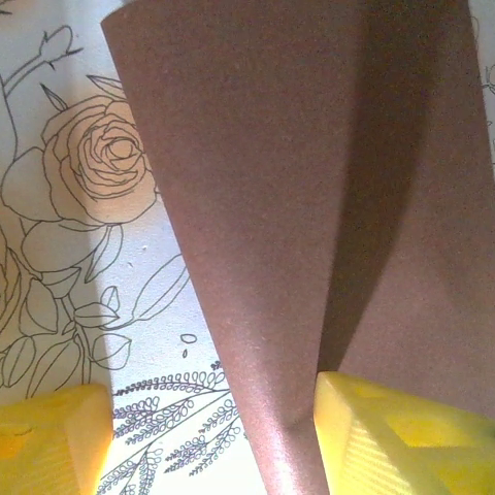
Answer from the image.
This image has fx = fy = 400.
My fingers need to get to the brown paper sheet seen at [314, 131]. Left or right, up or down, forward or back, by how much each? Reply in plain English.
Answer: Approximately 2.5 centimeters right, 5.5 centimeters up and 3.0 centimeters forward.
